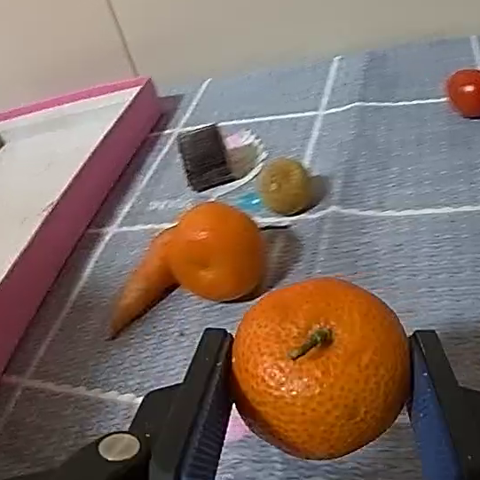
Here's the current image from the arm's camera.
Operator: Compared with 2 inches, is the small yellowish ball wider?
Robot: No.
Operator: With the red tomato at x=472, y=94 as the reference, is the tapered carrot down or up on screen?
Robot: Down.
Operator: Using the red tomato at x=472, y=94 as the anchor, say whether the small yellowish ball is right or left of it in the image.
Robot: Left.
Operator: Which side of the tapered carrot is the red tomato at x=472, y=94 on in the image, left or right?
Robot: Right.
